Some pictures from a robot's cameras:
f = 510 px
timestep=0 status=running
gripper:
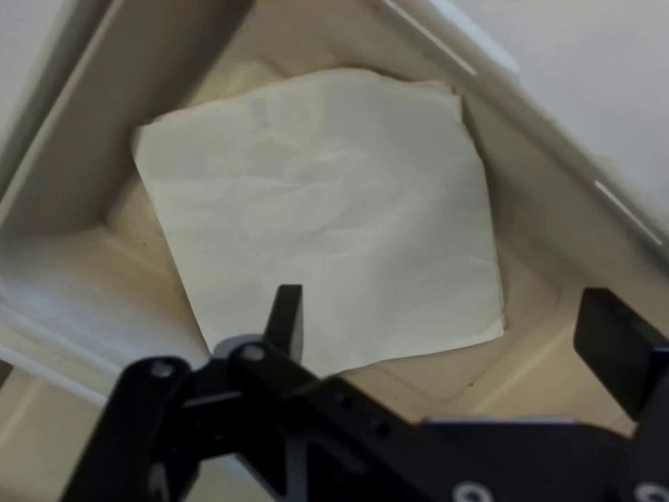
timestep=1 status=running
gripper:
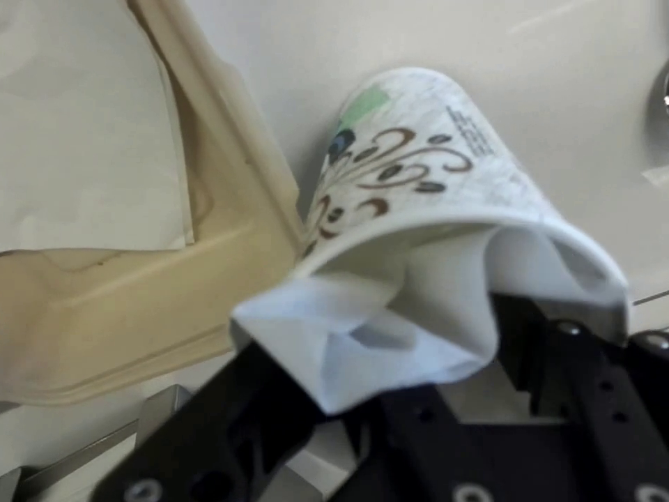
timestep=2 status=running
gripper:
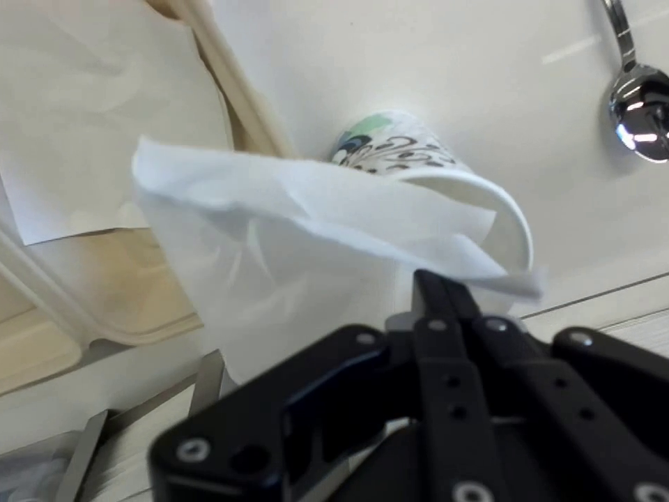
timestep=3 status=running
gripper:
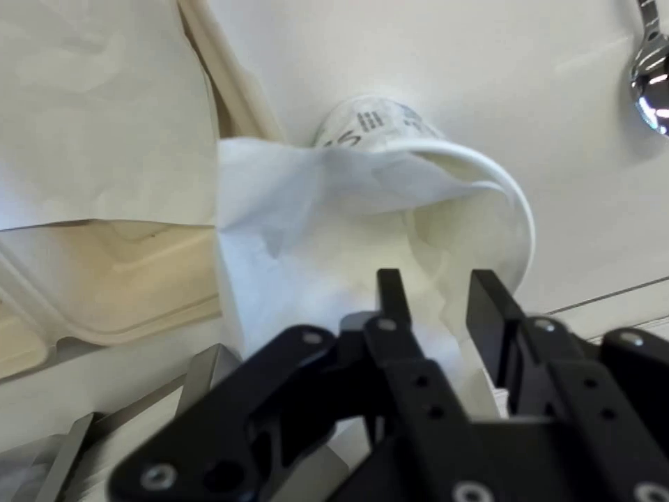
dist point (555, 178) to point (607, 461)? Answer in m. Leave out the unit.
0.237

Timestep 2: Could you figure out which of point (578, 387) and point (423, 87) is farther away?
point (423, 87)

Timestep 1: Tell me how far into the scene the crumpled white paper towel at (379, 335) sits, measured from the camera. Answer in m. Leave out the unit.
0.104

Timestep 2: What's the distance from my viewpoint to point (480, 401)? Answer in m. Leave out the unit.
0.091

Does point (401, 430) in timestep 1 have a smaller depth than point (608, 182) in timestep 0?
Yes

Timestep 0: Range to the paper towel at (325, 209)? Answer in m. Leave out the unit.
0.195

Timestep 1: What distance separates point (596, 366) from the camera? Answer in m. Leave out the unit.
0.102

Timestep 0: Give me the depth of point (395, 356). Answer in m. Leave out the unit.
0.223

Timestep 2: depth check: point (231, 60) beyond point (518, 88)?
No

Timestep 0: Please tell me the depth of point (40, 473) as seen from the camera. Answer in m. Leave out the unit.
0.251

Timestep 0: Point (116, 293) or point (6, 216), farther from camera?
point (116, 293)

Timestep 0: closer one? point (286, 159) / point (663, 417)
point (663, 417)

